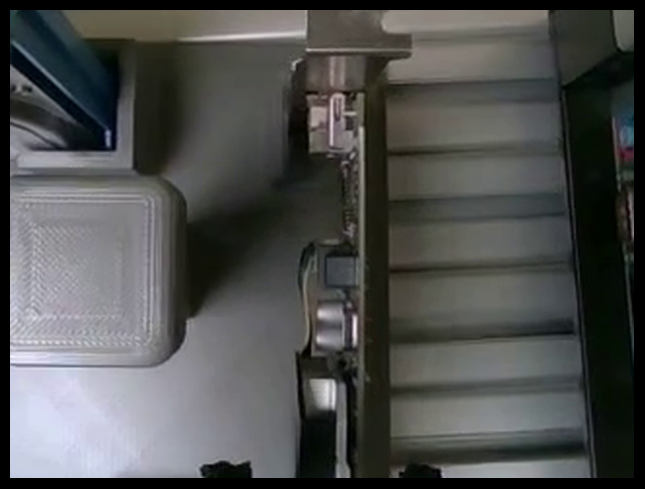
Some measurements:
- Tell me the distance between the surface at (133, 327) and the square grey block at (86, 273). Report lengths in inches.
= 0.4
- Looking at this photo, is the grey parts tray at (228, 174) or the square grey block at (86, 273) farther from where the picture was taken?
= grey parts tray
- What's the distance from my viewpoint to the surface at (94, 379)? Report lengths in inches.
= 9.7
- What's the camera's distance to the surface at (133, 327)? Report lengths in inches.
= 4.4
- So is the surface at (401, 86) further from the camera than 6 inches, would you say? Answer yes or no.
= Yes
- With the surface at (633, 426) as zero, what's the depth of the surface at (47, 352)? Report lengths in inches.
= -5.3
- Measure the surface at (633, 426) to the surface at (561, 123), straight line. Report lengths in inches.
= 3.8
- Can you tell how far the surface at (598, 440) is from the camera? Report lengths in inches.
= 9.7
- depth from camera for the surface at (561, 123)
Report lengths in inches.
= 10.0
